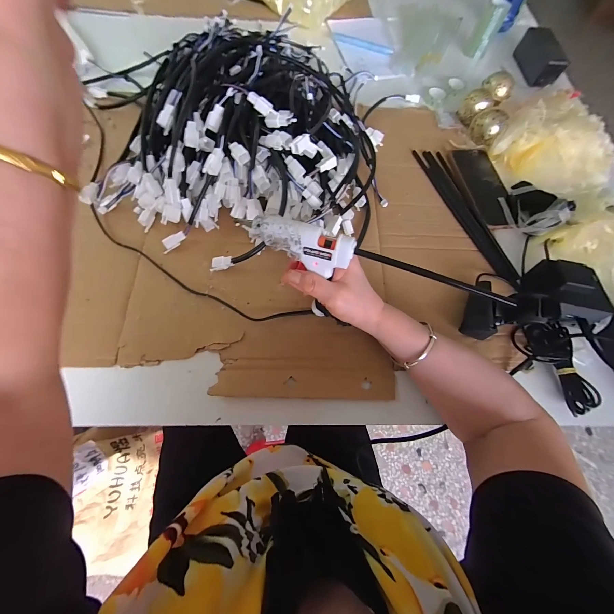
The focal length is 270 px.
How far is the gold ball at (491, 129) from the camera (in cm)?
48.5
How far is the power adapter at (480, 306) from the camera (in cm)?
35.3
